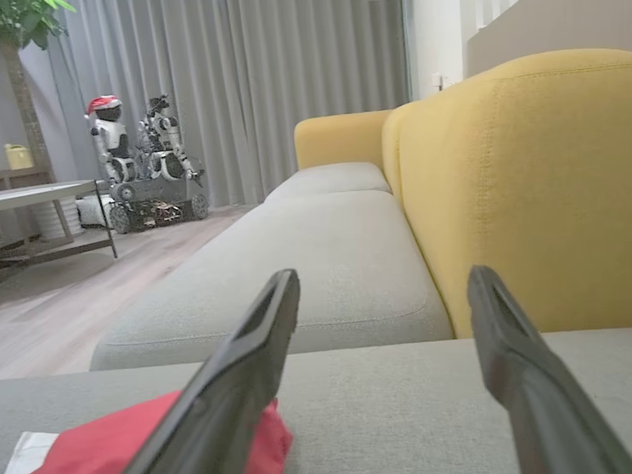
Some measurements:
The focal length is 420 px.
Give the 3D distance separating the garment at [87, 451] and the surface at [288, 245]. Tell me briefly.
Around 0.706m.

Say the depth of the surface at [70, 352]. Tell me briefly.
1.449m from the camera.

What distance is the garment at [87, 451] from the camera at? Tell me briefly.
Estimated at 0.228m.

